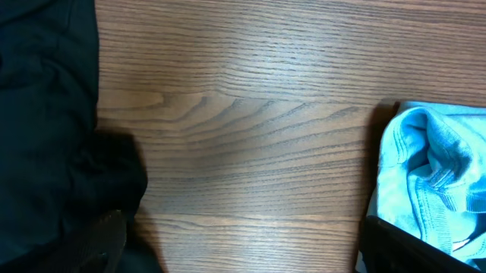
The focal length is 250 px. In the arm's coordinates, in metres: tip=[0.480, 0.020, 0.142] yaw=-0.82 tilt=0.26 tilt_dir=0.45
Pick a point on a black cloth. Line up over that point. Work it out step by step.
Black cloth: at (45, 114)
Where the gripper would land: (231, 140)
Offset right in the image: about -0.152 m
Offset up in the image: about 0.029 m
Image right, in the arm's axes = (cos(yaw), sin(yaw)) = (cos(-0.82), sin(-0.82)) = (0.682, -0.731)
Image up, in the arm's axes = (-sin(yaw), cos(yaw)) = (0.731, 0.682)
Move = offset right * image right + offset up * image up = -0.152 * (0.682, -0.731) + 0.029 * (0.731, 0.682) = (-0.082, 0.131) m
Target = tip + move = (0.480, 0.020) + (-0.082, 0.131) = (0.398, 0.151) m
Distance to move = sqrt((-0.082)^2 + 0.131^2) = 0.155 m
Lined up before moving (within 0.02 m)? 0.155 >= 0.02, so no
